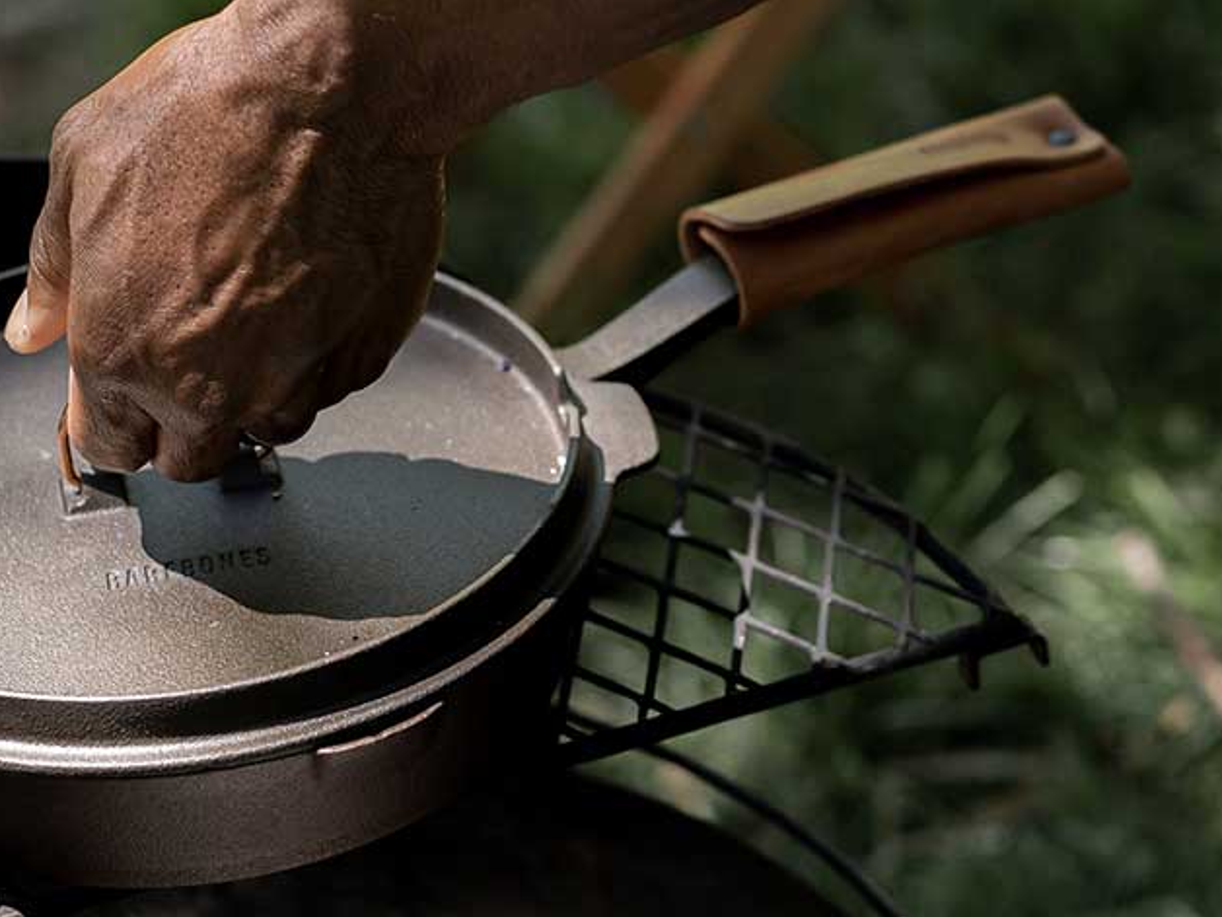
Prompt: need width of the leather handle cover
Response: 0.033 meters

